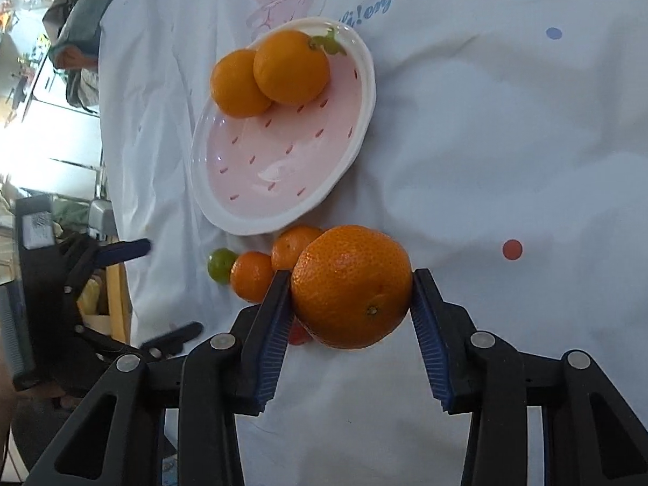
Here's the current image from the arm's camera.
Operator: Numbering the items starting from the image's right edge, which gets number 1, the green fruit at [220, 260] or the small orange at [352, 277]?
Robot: The small orange.
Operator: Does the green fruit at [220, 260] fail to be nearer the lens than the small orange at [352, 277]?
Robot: Yes.
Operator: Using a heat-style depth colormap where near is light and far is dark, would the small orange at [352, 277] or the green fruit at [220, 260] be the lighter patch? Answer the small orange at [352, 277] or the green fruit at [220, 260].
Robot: The small orange.
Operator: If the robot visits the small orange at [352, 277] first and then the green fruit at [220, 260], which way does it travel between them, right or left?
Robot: Left.
